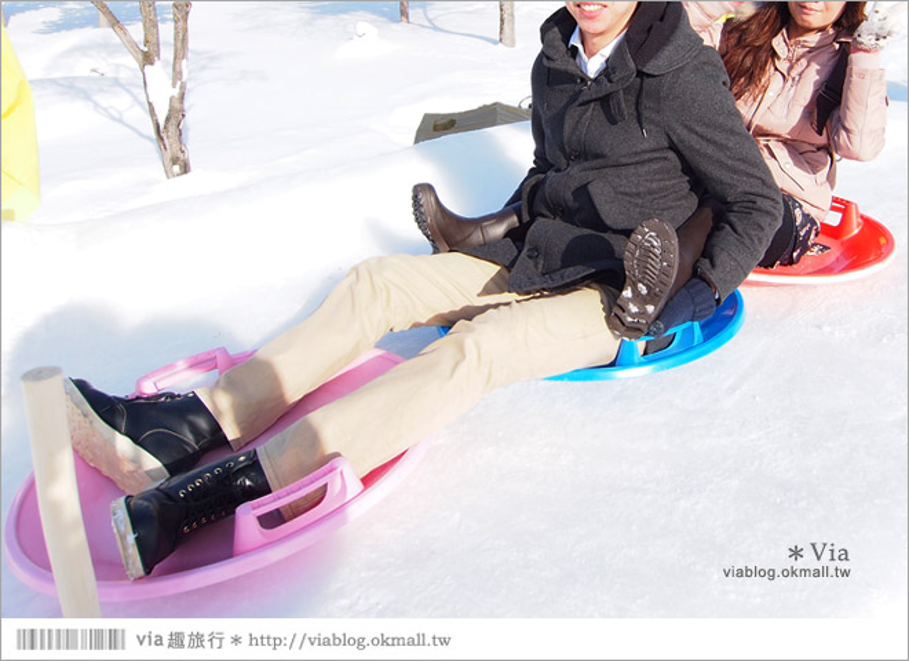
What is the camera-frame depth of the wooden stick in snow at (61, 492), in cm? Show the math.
Opposite edges: (39, 367), (78, 618)
Real size across the line of sight ≈ 29.3 cm
Size in pixels = √((78 − 39)² + (618 − 367)²) = 254 px
Focal length ≈ 750 px
Depth = focal length × real size ÷ size in pixels = 750 × 29.3 ÷ 254 = 86.5 cm
